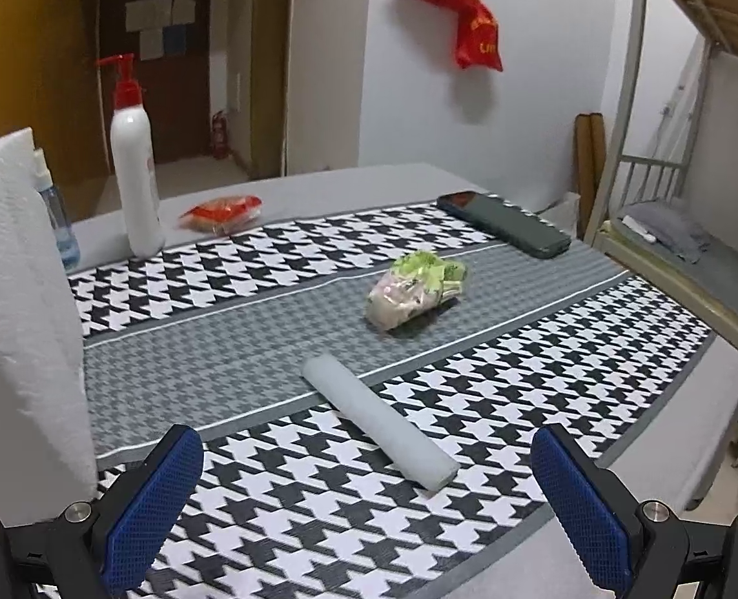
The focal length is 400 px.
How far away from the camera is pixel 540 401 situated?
231mm

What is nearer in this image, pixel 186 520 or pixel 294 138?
pixel 186 520

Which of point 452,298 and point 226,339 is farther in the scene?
point 452,298

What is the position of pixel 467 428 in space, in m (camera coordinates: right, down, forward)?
(0.056, 0.073, 0.212)

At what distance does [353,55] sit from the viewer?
125.4cm

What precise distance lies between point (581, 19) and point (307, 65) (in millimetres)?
1468

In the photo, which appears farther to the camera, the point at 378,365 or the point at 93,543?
the point at 378,365

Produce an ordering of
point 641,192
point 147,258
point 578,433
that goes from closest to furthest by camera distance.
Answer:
point 578,433, point 147,258, point 641,192

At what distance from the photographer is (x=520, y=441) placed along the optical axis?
20.5 centimetres

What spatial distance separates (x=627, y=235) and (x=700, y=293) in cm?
35.3

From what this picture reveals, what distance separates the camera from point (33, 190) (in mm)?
176

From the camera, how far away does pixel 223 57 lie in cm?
303.1

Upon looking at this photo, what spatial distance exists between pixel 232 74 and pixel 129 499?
365.9cm

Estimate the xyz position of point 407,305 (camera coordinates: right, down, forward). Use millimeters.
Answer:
(26, 4, 268)

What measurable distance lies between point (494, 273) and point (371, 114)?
117.0cm

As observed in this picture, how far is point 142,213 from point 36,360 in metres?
0.237

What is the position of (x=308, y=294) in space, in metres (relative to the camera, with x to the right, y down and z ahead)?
(-0.048, -0.004, 0.314)

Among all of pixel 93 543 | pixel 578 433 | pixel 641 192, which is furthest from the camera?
pixel 641 192

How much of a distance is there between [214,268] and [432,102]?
137.3cm

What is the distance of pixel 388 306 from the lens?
0.270m

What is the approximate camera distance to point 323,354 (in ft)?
0.800

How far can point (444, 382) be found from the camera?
0.243 m

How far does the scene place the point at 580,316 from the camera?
31.3 cm
